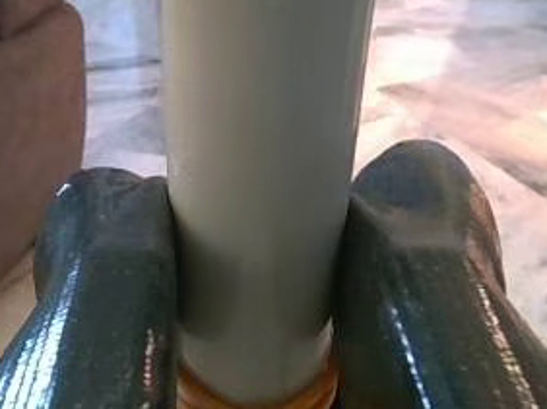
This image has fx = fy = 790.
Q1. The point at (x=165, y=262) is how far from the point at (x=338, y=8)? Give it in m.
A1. 0.031 m

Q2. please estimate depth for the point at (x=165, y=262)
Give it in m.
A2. 0.082 m

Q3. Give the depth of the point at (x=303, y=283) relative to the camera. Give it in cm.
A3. 9.2 cm

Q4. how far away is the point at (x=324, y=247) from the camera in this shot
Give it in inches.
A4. 3.5 in

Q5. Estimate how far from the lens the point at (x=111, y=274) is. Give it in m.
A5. 0.075 m

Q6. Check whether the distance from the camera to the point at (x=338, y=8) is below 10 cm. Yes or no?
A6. yes

